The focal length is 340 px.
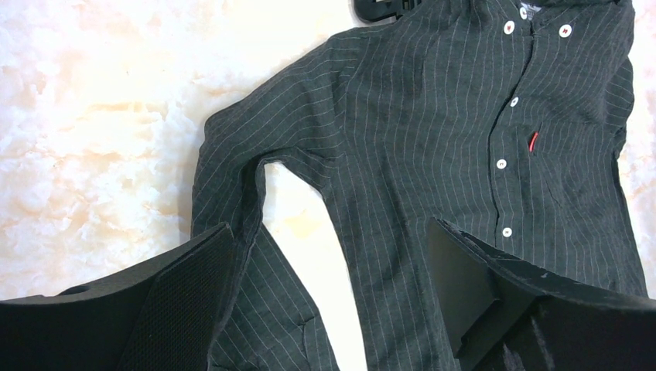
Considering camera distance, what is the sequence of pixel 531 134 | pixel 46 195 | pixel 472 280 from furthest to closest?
1. pixel 531 134
2. pixel 46 195
3. pixel 472 280

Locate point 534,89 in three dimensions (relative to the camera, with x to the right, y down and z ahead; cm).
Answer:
(21.1, -10.1, 34.9)

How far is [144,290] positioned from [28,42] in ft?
1.257

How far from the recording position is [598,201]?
451 millimetres

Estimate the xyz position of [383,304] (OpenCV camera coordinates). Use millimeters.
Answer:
(52, 126, 352)

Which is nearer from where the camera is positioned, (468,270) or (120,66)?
(468,270)

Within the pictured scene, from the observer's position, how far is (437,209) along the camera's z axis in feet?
1.246

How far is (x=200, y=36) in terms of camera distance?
363mm

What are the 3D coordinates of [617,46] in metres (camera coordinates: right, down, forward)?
(0.301, -0.147, 0.350)

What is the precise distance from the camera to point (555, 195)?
0.400m

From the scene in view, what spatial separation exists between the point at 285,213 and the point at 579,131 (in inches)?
15.41

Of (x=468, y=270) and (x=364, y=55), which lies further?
(x=364, y=55)

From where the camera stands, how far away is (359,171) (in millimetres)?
361

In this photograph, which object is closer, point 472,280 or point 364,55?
point 472,280

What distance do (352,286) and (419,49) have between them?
25.2 cm

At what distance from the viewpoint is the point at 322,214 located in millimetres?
369

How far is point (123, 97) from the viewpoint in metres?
0.335

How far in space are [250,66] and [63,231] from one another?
0.245m

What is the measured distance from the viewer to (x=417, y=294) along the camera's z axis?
0.347 metres

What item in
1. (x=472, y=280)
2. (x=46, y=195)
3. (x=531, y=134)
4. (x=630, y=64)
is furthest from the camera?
(x=630, y=64)

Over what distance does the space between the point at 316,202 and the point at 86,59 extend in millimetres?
275

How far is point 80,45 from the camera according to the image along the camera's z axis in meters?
0.332
